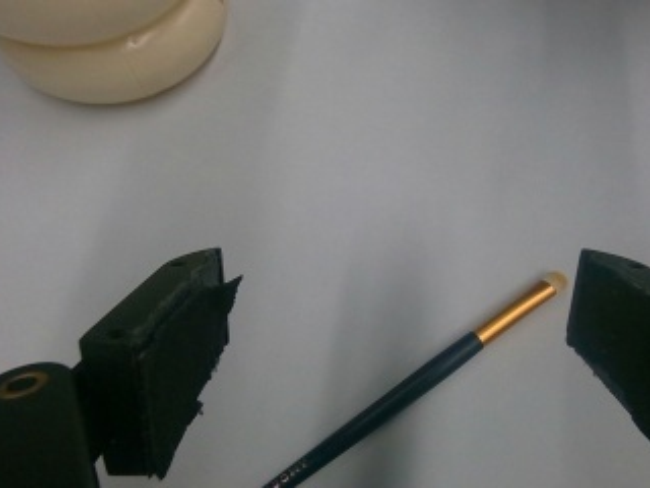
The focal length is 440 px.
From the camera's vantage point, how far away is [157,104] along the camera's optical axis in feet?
0.678

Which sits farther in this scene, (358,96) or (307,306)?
(358,96)

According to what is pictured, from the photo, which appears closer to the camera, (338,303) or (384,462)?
(384,462)

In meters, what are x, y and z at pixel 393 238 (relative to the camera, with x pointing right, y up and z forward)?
(0.028, 0.002, 0.178)

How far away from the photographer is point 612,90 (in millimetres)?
198

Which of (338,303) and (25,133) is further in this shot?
(25,133)

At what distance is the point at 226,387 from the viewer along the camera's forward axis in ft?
0.529

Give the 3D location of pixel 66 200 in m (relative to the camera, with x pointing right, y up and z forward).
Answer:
(-0.107, 0.018, 0.192)

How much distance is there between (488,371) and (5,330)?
18.0 cm

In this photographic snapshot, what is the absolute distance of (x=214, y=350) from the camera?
0.093m

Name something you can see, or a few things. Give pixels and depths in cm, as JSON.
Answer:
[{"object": "brush", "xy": [417, 379], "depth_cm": 15.3}]

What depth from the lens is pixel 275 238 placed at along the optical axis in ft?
0.593

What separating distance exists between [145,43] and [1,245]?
99 millimetres

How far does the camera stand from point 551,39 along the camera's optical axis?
21.0 cm

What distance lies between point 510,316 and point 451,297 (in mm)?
23

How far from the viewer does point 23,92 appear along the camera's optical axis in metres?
0.213

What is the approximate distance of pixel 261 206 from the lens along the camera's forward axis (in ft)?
0.610

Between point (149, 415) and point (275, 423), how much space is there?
0.312 ft
